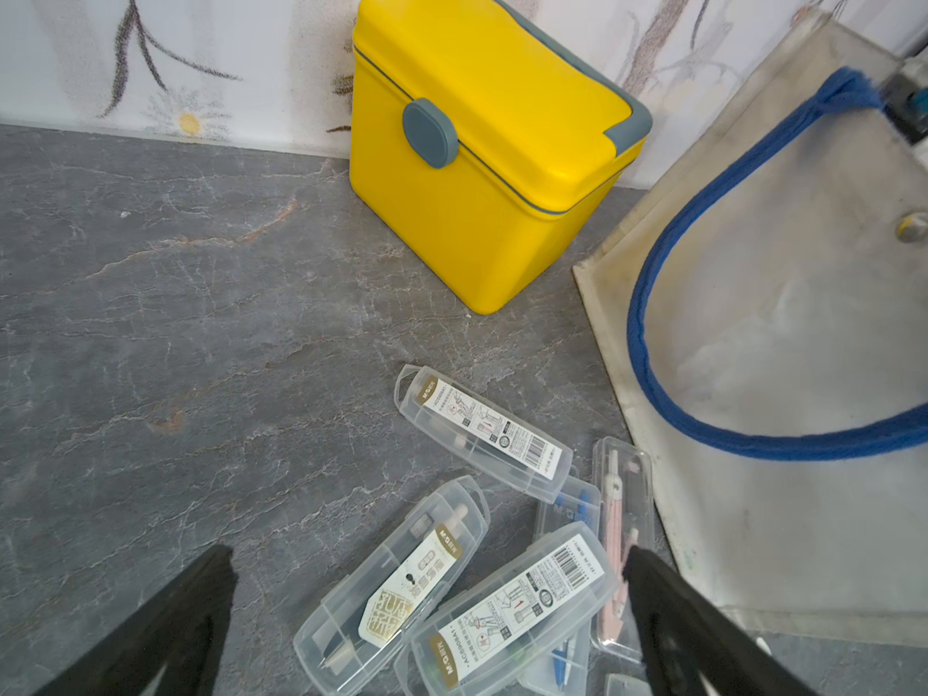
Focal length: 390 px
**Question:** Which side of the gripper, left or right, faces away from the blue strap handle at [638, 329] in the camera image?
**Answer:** left

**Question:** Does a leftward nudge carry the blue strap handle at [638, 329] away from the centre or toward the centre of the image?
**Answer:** toward the centre

